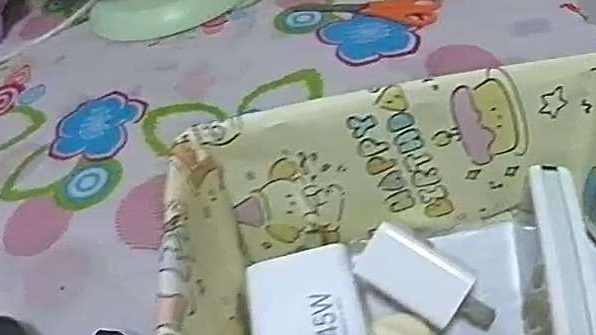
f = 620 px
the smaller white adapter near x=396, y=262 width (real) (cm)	2.6
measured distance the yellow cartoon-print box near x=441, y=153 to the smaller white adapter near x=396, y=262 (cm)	5.2
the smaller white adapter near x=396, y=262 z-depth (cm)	24.6
